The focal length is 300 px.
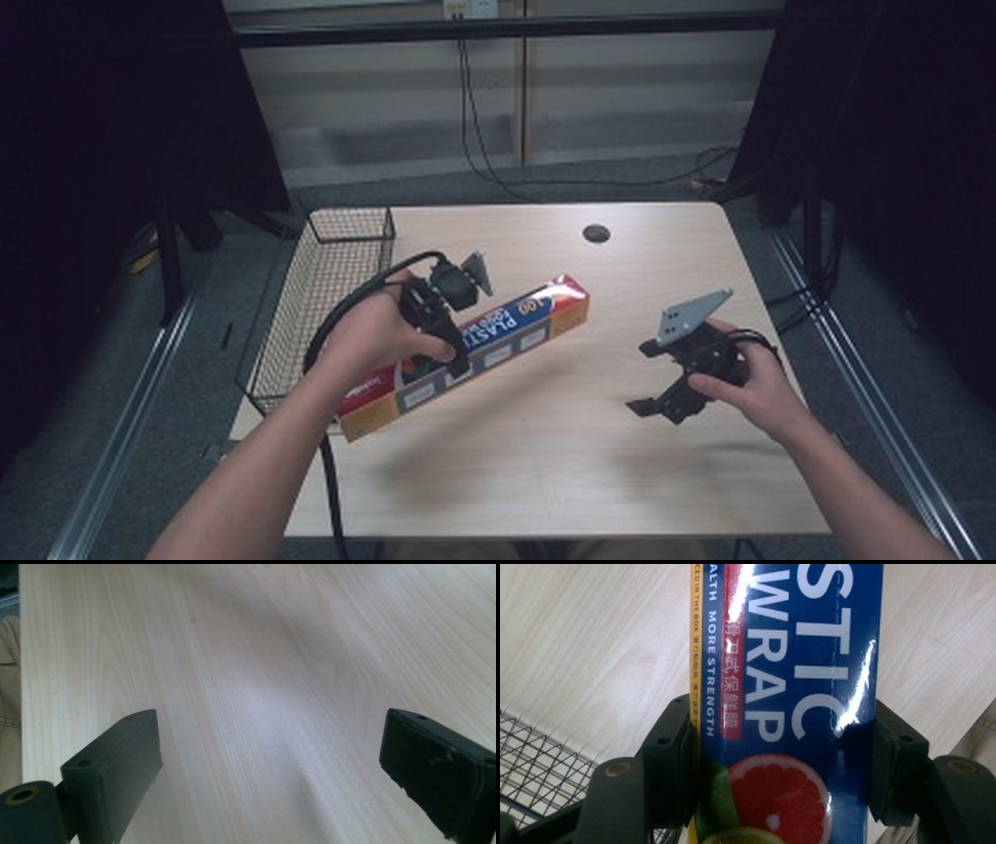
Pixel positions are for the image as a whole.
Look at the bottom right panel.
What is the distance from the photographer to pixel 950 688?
0.787 feet

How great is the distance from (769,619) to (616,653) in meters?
0.184

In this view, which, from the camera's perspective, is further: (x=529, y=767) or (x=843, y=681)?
(x=529, y=767)

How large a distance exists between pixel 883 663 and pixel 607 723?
0.730 feet

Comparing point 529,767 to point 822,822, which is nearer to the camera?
point 822,822

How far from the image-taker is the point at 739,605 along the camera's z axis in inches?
3.00

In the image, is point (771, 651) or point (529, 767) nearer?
point (771, 651)

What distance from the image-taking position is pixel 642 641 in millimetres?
225

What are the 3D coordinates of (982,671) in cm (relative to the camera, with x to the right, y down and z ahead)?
(18.6, -2.6, 23.8)

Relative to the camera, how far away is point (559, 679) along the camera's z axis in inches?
8.99

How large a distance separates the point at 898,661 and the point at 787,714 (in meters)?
0.192

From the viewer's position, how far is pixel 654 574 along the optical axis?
0.215 m

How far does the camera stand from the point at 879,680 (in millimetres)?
236

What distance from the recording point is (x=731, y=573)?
0.075m

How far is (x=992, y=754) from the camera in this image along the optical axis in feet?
0.952

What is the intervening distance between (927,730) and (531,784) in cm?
32.5

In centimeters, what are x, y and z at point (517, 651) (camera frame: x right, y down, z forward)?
(-17.6, -4.0, 22.3)
